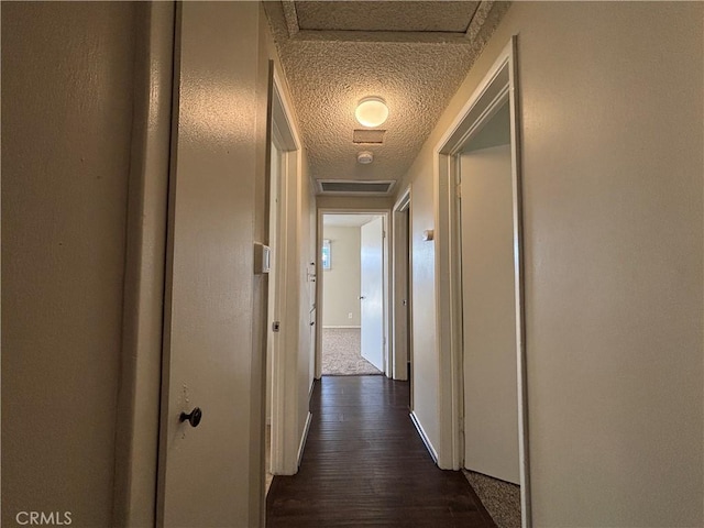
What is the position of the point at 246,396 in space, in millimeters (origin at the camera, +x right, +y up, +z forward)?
(-353, -445, 972)

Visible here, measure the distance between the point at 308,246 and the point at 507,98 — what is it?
5.93 feet

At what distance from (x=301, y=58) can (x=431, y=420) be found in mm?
2305

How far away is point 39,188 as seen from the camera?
1.18 ft

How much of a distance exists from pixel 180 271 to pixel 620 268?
933 mm

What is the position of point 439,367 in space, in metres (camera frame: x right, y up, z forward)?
(0.56, -0.67, 1.87)

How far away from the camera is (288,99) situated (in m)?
1.57

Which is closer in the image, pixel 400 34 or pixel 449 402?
pixel 400 34

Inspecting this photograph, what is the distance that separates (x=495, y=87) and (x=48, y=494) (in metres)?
1.67

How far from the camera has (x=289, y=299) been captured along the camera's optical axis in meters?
1.83

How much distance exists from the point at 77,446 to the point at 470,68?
1.82 metres

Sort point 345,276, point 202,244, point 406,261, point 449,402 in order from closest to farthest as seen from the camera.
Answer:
point 202,244, point 449,402, point 406,261, point 345,276

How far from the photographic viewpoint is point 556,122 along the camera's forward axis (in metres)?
0.85

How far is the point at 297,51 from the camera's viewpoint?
1291mm

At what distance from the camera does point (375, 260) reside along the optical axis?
4.05 meters

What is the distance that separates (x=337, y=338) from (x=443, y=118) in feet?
15.7

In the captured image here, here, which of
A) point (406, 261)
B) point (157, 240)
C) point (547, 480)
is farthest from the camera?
point (406, 261)

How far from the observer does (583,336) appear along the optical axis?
75 centimetres

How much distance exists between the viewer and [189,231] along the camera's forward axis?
60 centimetres

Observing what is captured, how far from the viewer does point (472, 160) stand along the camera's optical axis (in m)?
1.85

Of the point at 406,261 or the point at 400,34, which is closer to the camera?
the point at 400,34

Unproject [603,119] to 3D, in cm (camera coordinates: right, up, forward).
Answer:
(59, 34, 68)

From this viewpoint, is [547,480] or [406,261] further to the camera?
[406,261]
